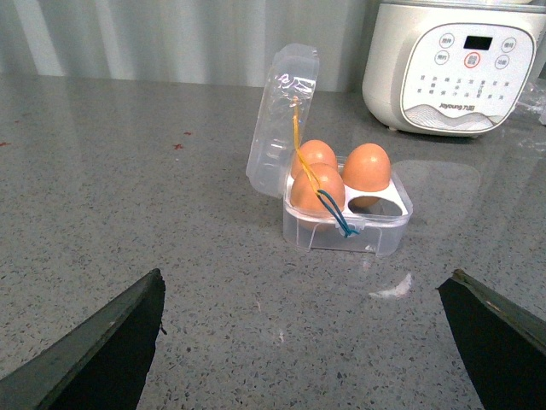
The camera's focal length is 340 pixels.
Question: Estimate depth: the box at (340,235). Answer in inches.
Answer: Its depth is about 10.1 inches.

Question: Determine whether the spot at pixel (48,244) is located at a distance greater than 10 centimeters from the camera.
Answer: yes

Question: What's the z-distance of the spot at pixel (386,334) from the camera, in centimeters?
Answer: Close to 20.3 centimeters.

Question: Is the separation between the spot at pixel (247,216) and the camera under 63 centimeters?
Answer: yes

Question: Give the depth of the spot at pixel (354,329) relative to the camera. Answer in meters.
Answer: Roughly 0.205 meters.

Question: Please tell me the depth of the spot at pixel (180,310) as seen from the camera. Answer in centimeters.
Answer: Maybe 21.2 centimeters.

